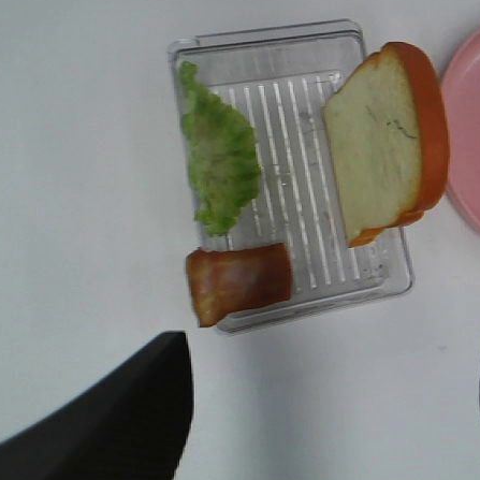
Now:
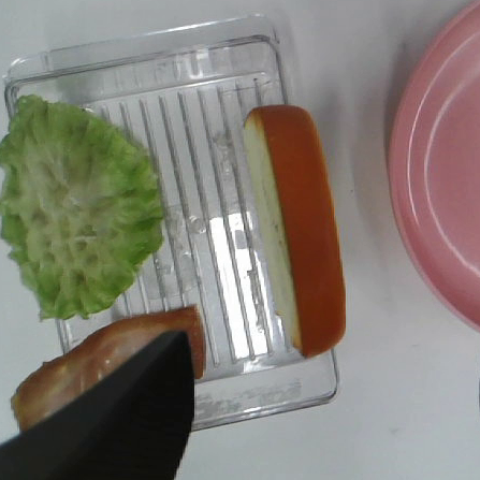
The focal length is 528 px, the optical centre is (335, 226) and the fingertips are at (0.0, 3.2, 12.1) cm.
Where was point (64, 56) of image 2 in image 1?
[209, 40]
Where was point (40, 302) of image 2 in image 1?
[194, 207]
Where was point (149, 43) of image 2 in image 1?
[266, 38]
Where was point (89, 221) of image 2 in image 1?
[210, 168]
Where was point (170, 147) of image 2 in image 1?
[269, 121]
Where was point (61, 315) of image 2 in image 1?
[205, 223]
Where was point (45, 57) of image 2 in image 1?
[196, 40]
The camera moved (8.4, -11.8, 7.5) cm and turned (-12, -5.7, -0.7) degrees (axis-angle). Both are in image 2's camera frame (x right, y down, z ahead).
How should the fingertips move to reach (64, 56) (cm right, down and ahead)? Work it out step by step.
In image 1: (209, 40)
Lens distortion: small
Corrected for the turn = (209, 40) rotated by (12, 5.7, 0.7) degrees = (257, -93)
Shift in x = 257 - 64 = 193 px
Pixels from centre = 257 - 335 = -78 px
Depth = (focal length * move right - pixels from centre * move ahead) / shift = (528 * 8.4 - (-78) * 7.5) / 193 = (4435.2 - (-585)) / 193 = 5020.2 / 193 = 26.0 cm
Right of the camera ~ -13.1 cm
Down from the camera ~ -8.3 cm
From the fingertips = (right, down, depth) - fingertips = (-13.1, -8.3, 26.0) - (0.0, 3.2, 12.1) = (-13.1, -11.5, 13.9) cm
If I closed now, would that point be between the fingertips? no
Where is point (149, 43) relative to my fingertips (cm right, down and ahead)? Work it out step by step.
In image 1: (266, 38)
Lens distortion: small
Corrected for the turn = (266, 38) rotated by (12, 5.7, 0.7) degrees = (318, -97)
Shift in x = 318 - 149 = 169 px
Pixels from centre = 318 - 335 = -17 px
Depth = (focal length * move right - pixels from centre * move ahead) / shift = (528 * 8.4 - (-17) * 7.5) / 169 = (4435.2 - (-127.5)) / 169 = 4562.7 / 169 = 27.0 cm
Right of the camera = (x - centre x) * depth / focal length = (149 - 335) * 27.0 / 528 = -9.5 cm
Down from the camera = (y - centre y) * depth / focal length = (43 - 226) * 27.0 / 528 = -9.4 cm
From the fingertips = (right, down, depth) - fingertips = (-9.5, -9.4, 27.0) - (0.0, 3.2, 12.1) = (-9.5, -12.6, 14.9) cm
If I closed now, would that point be between the fingertips? no
